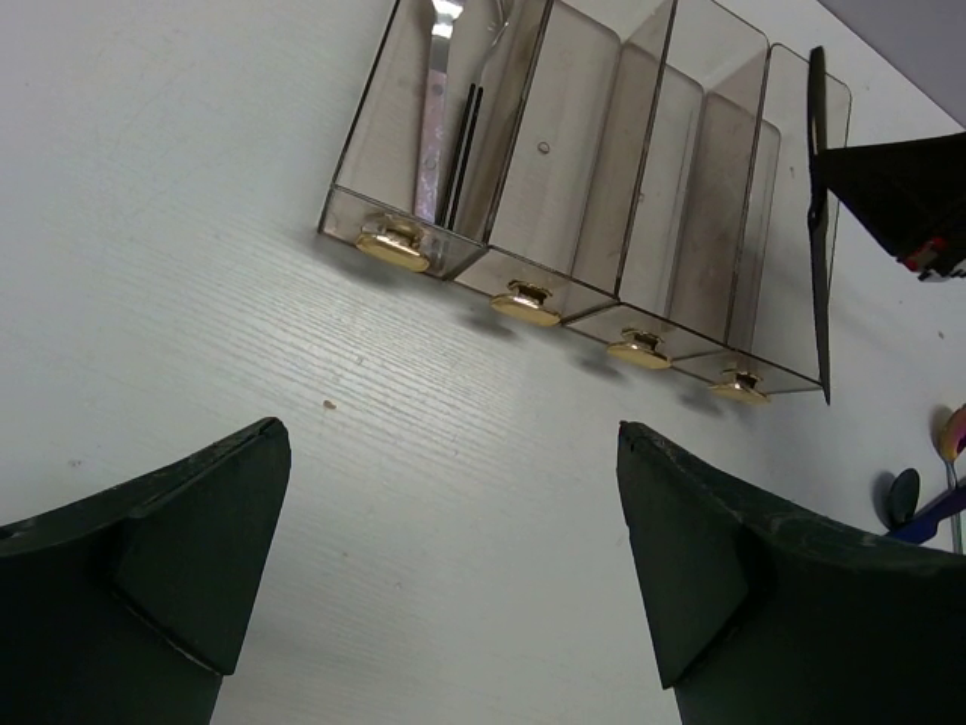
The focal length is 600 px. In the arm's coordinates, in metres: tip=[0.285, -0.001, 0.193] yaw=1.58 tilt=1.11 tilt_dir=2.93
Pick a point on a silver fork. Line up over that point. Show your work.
Silver fork: at (438, 91)
Going straight down, the gripper lands at: (328, 456)
Offset right in the image ≈ 0.051 m
Offset up in the image ≈ 0.216 m
Image right, in the arm's axes = (cos(yaw), sin(yaw)) = (cos(1.58), sin(1.58)) = (-0.009, 1.000)
Image up, in the arm's axes = (-sin(yaw), cos(yaw)) = (-1.000, -0.009)
Move = offset right × image right + offset up × image up = 0.051 × (-0.009, 1.000) + 0.216 × (-1.000, -0.009) = (-0.216, 0.049) m
Target = tip + move = (0.285, -0.001) + (-0.216, 0.049) = (0.069, 0.048) m
Length of the move = √((-0.216)² + 0.049²) = 0.221 m
Lined up to begin with (within 0.02 m)? 0.221 ≥ 0.02, so no
